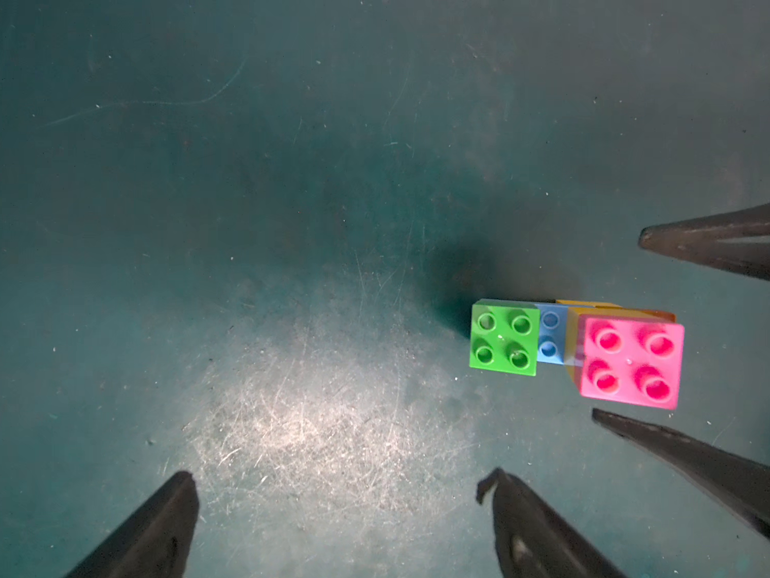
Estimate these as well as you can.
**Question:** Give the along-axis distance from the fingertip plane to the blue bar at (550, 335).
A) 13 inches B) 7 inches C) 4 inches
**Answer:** C

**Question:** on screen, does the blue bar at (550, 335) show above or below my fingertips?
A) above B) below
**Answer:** A

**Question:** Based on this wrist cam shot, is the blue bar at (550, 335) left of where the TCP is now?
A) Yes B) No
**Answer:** B

